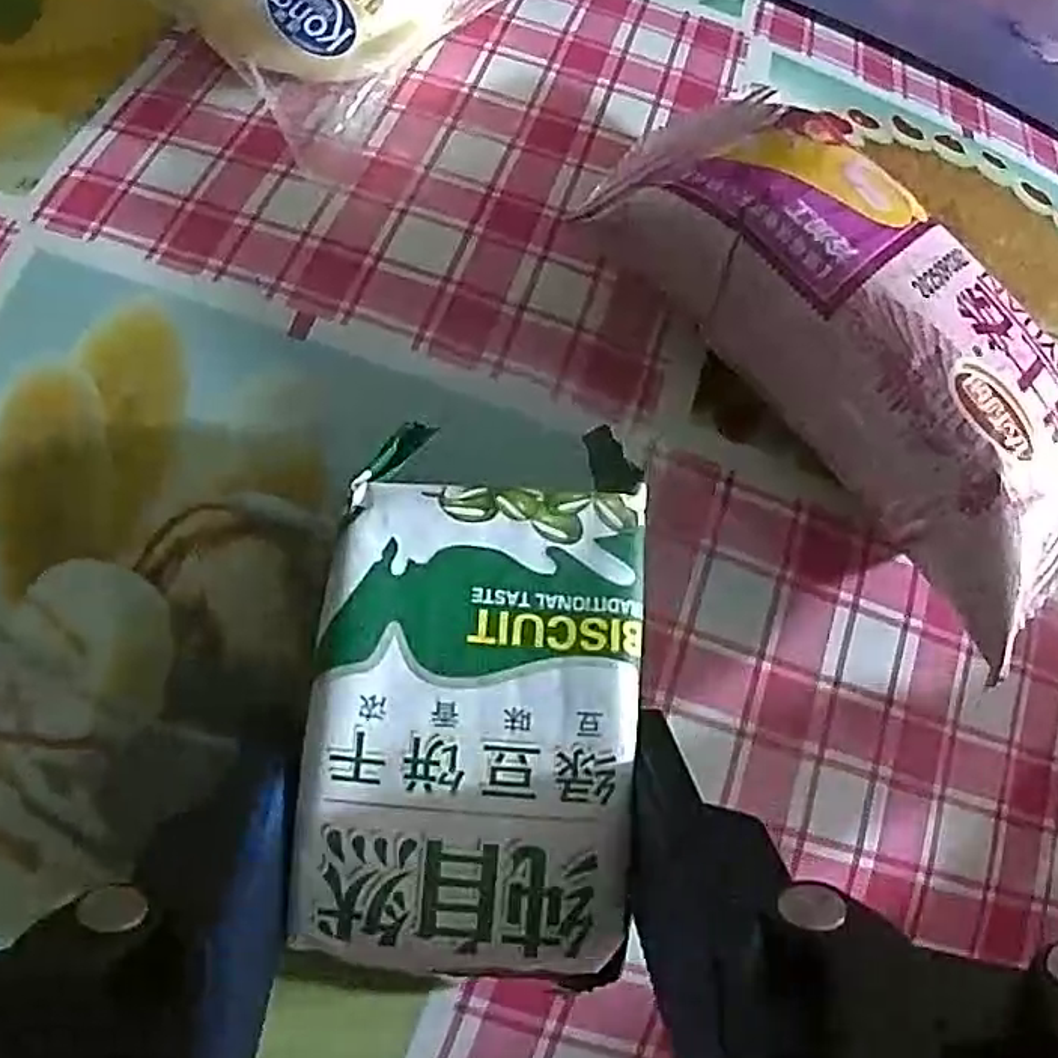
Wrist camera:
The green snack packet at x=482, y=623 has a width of 1.5 inches.
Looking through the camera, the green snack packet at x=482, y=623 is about 4.4 inches away.
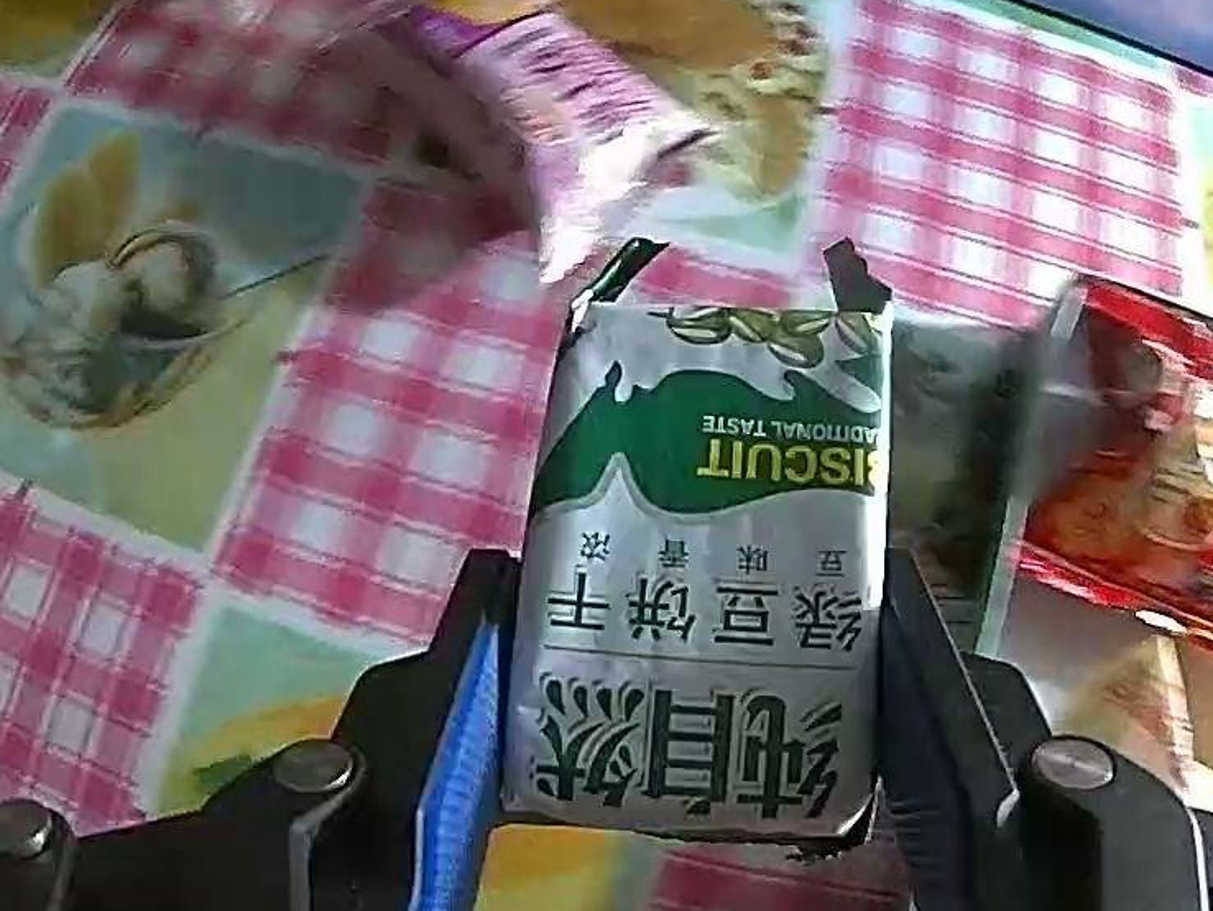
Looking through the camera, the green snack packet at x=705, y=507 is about 4.3 inches away.
